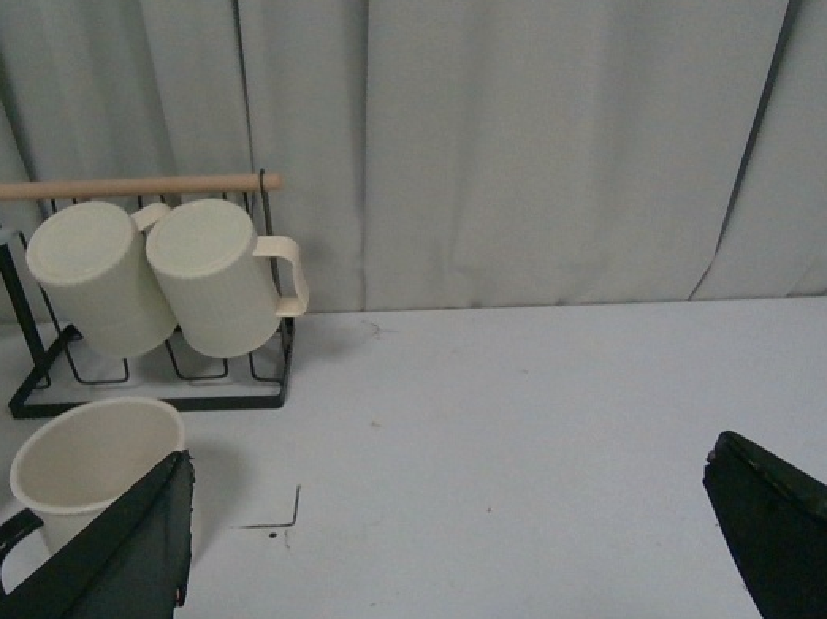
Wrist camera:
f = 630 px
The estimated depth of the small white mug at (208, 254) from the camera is 0.425 meters.
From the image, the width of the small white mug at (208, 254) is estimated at 0.097 meters.
